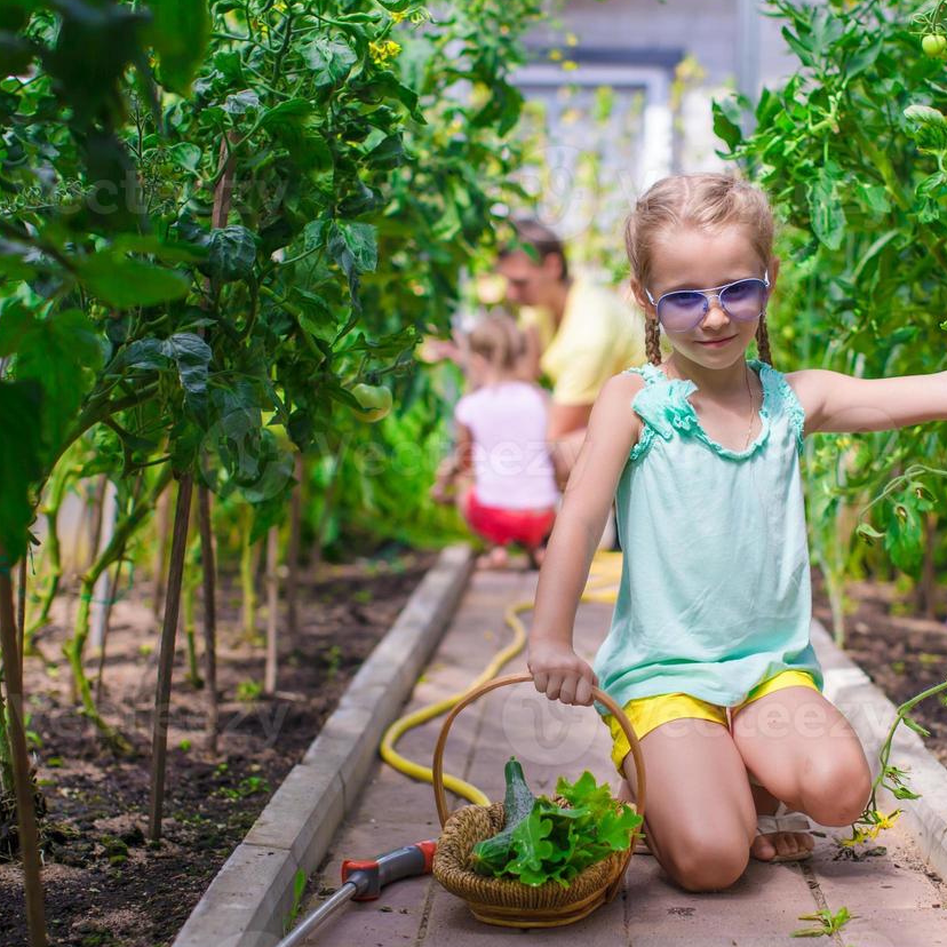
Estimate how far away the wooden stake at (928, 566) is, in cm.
458.6
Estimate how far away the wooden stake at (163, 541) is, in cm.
427.3
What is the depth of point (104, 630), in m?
3.40
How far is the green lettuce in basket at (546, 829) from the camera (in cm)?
225.4
